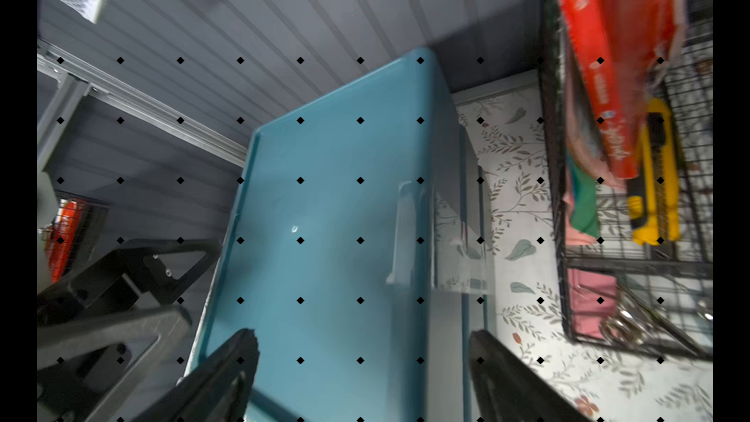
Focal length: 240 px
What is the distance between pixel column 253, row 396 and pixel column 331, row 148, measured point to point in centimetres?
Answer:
15.6 centimeters
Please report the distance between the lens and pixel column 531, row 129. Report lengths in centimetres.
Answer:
30.3 centimeters
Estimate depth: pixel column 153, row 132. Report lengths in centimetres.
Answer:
58.7 centimeters
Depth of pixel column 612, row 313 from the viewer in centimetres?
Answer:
20.4 centimeters
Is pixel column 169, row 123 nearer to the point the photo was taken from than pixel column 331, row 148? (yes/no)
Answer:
No
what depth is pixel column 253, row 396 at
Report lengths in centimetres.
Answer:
14.4 centimeters
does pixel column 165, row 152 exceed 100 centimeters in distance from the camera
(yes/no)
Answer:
No
